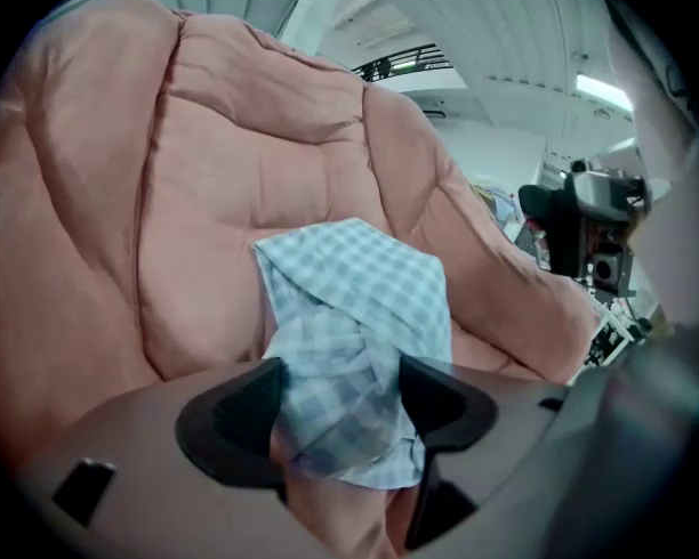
sensor-to-surface at [215, 227] distance (centimetres) = 14
closest to lens, the surface at [194, 178] or the surface at [490, 193] = surface at [194, 178]
3D dist the surface at [330, 136] to the surface at [436, 129] (centimetres) = 479
3D distance between the surface at [215, 227] and the surface at [197, 193] (centimetres) = 4
estimated depth of the surface at [330, 136] (centimetres) = 24
spatial distance the surface at [490, 193] to the surface at [283, 136] (centimetres) = 69
camera depth of the surface at [197, 193] (centimetres) = 12
